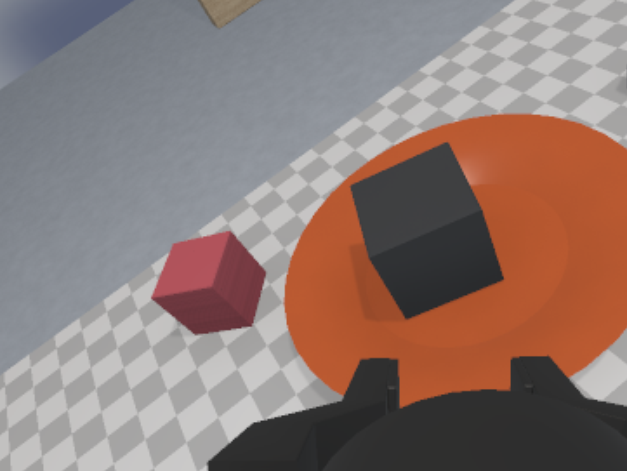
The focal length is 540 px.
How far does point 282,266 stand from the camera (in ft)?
0.991

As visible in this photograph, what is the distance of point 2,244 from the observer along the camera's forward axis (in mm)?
2533

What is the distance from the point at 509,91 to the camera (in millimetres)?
314

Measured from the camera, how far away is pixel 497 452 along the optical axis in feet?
0.187

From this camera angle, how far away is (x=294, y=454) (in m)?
0.095

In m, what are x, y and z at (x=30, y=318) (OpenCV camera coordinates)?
(-0.972, 0.308, 2.033)

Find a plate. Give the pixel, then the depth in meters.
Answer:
(547, 244), 0.224 meters

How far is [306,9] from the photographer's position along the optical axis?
9.161ft

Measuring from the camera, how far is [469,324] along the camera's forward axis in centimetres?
21.6

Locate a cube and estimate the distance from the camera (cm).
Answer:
[426,232], 19.9 cm

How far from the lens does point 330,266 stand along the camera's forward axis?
0.267 metres

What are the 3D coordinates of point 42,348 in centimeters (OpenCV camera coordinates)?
(-16.4, 7.2, 35.4)
